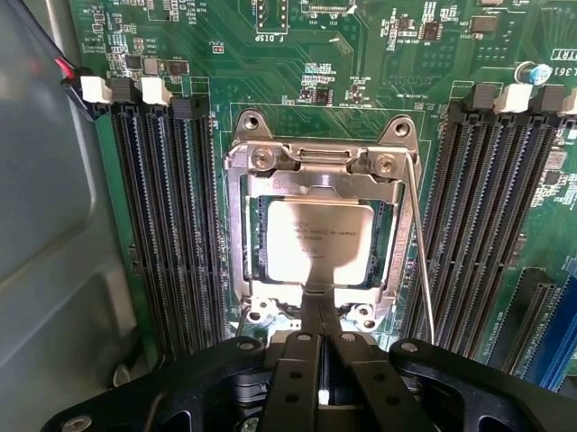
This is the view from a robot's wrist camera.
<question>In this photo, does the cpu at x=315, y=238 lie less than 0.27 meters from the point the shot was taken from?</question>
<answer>yes</answer>
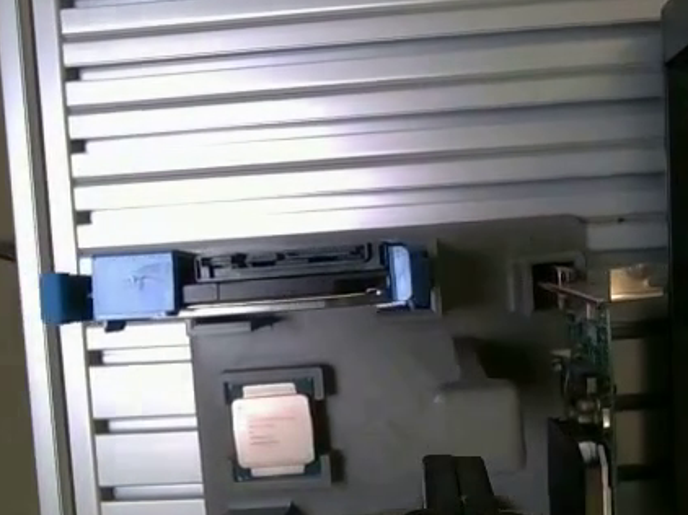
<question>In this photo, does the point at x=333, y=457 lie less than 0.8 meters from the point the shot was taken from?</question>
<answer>yes</answer>
